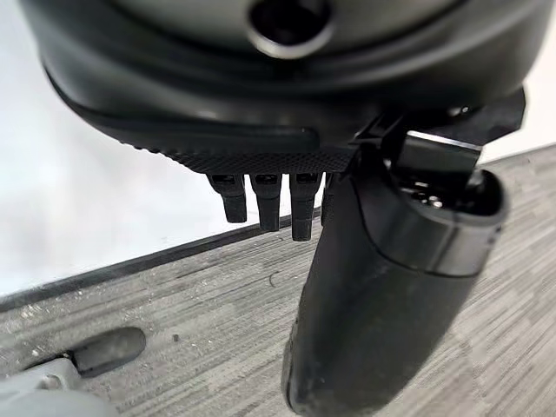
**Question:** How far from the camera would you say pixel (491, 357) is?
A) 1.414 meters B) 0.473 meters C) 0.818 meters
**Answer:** C

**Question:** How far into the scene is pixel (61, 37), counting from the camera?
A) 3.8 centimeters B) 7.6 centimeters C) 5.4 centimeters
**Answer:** A

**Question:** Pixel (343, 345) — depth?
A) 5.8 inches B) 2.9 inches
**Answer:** B

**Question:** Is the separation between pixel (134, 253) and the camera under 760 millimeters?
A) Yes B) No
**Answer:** A

